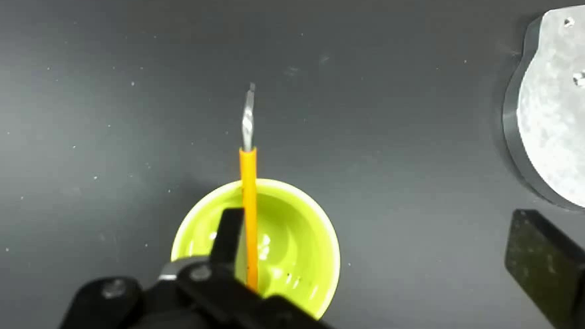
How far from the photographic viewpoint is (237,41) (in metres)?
0.362

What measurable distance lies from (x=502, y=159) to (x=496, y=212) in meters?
0.043

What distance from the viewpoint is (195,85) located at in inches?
13.84

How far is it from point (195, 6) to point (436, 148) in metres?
0.212

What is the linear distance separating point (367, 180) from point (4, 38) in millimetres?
272

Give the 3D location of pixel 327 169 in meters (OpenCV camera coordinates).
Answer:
(0.026, 0.004, 0.362)

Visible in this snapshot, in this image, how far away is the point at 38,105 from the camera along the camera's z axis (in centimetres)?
32.9

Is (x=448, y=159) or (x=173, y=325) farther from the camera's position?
(x=448, y=159)

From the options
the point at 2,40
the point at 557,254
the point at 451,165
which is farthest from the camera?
the point at 451,165

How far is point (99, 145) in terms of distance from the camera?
334 millimetres

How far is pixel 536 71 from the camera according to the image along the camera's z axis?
0.384 m

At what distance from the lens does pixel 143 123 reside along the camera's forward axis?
0.341 metres

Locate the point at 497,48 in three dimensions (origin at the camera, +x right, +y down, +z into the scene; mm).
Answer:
(168, -95, 403)

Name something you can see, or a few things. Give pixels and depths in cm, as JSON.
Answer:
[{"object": "black table", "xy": [60, 94], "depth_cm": 33.3}, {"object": "yellow-green mug", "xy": [299, 247], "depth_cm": 32.5}]

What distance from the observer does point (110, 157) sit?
0.334m

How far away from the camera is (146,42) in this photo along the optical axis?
0.349 m

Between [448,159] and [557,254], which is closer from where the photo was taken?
[557,254]

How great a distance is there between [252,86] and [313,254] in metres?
0.139
